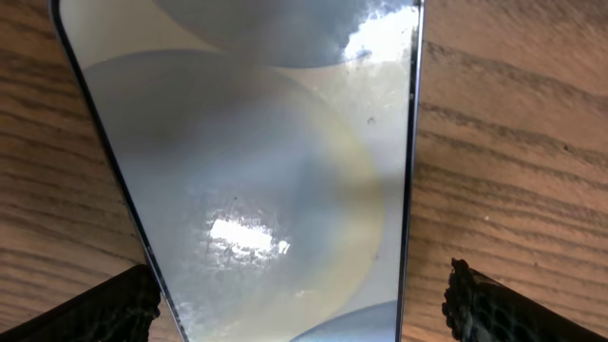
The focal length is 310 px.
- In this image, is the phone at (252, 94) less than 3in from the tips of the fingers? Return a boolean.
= True
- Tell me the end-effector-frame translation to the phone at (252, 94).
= Left by 0.5in / up by 2.2in / forward by 0.4in
